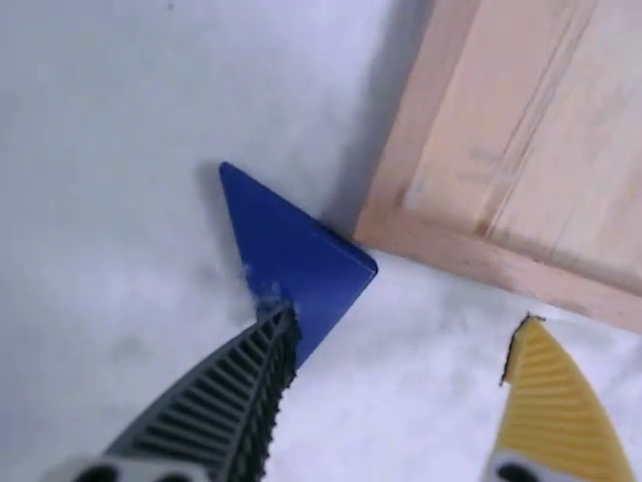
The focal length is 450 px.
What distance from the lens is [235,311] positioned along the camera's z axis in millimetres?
131

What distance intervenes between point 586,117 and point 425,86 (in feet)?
0.134

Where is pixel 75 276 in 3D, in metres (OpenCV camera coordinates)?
(-0.069, 0.009, 0.128)

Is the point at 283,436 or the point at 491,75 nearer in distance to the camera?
the point at 491,75

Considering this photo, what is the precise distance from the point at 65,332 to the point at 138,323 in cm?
2.2

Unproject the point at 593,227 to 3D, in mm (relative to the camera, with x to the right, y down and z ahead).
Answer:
(73, -4, 122)

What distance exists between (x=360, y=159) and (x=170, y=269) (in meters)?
0.061

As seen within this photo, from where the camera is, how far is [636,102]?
111 millimetres

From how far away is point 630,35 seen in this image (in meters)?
0.106

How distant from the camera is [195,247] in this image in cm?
12.5

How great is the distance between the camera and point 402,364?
136mm

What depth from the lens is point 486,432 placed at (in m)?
0.144

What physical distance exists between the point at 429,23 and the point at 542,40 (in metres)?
0.027

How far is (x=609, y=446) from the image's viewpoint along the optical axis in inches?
3.21

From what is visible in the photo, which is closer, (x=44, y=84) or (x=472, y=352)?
(x=44, y=84)

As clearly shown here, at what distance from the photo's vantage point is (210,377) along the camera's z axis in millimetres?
97

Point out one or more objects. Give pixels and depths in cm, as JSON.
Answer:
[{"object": "dark blue triangle", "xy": [292, 261], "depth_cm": 12.0}]
